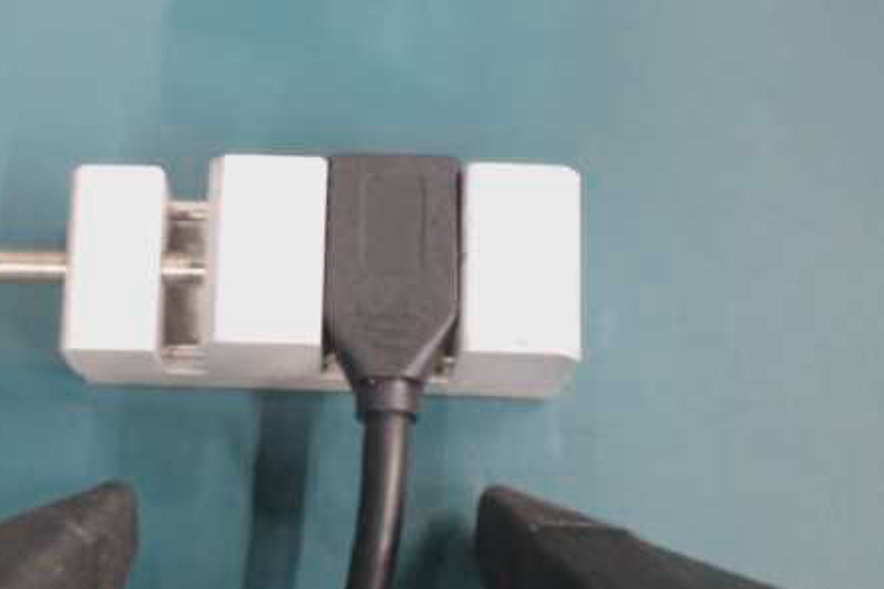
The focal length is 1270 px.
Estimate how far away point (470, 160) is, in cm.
17.5
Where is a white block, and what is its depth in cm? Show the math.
Pixel: (520, 209)
Edges: (508, 394), (521, 164)
Apparent span = √((521 − 508)² + (394 − 164)²) = 230 px
Actual span ≈ 2.8 cm
Distance from the camera = focal length × actual span / apparent span = 1270 × 2.8 / 230 = 15.5 cm
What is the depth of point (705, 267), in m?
0.171
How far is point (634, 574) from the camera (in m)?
0.111
